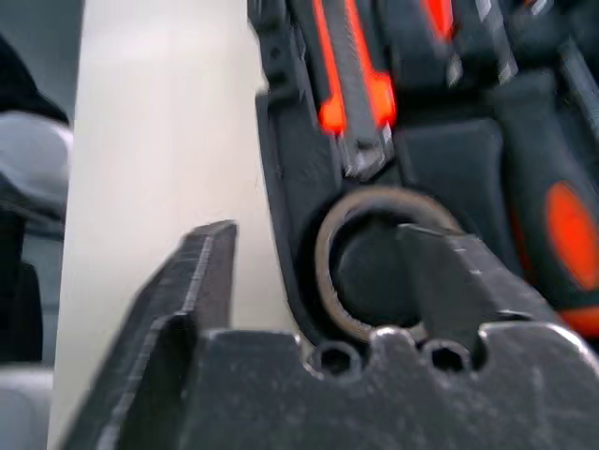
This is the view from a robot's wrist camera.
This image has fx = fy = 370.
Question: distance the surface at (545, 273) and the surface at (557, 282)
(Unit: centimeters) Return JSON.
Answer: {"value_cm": 0.4}

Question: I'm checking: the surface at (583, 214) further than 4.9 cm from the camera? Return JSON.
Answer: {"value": true}

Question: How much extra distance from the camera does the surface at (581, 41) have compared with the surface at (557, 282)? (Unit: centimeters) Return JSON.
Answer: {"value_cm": 2.6}

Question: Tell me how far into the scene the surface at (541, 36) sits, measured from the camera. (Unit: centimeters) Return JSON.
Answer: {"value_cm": 14.0}

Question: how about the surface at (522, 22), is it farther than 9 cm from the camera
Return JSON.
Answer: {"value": true}

